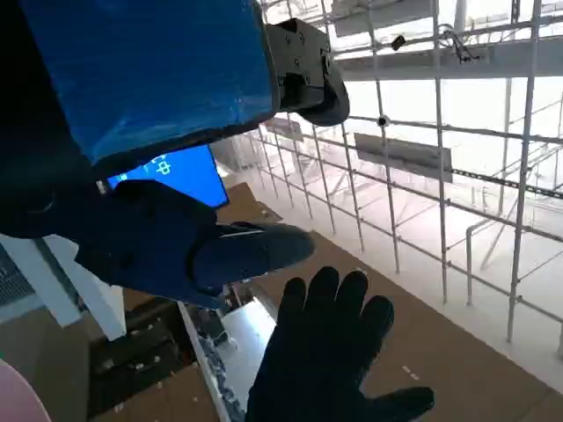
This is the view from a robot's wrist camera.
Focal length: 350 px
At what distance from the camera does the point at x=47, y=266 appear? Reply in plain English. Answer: The camera sees the point at x=47, y=266 at a depth of 87.7 cm.
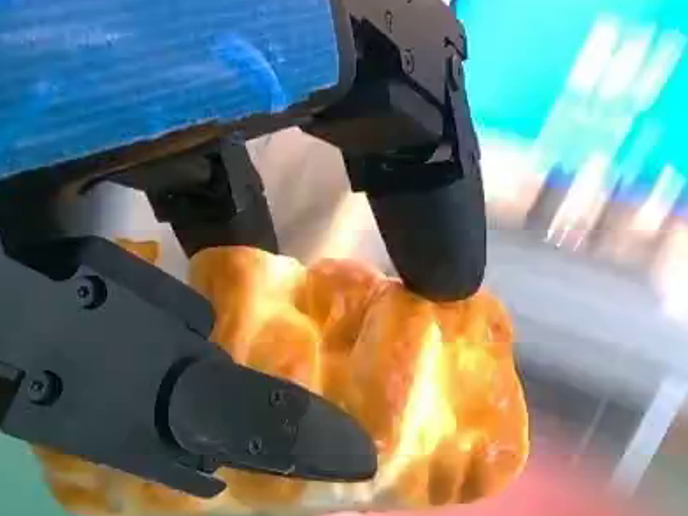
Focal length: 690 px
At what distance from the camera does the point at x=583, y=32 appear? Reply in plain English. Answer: The camera sees the point at x=583, y=32 at a depth of 125.2 cm.
